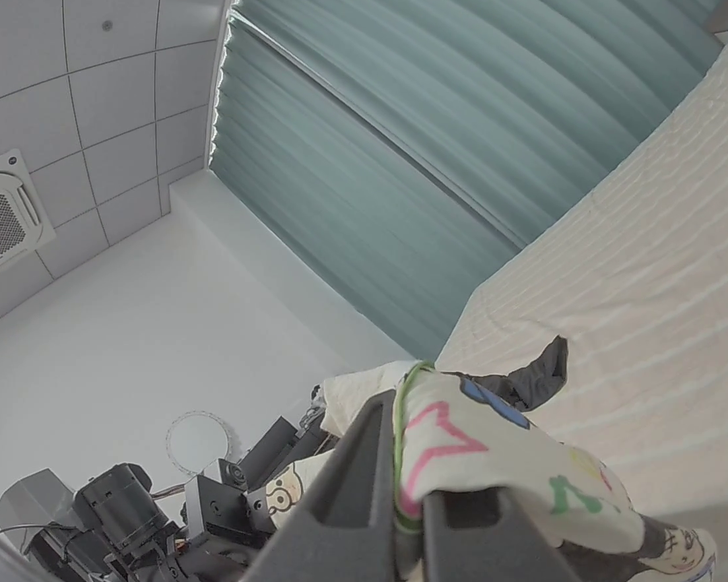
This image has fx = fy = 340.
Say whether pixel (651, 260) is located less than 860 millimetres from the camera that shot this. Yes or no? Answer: yes
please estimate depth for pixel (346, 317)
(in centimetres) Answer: 303.8
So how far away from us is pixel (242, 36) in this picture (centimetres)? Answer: 195.8
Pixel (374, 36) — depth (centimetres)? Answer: 148.6
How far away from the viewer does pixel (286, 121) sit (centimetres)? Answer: 222.0
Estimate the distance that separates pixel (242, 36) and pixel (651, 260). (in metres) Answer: 2.695
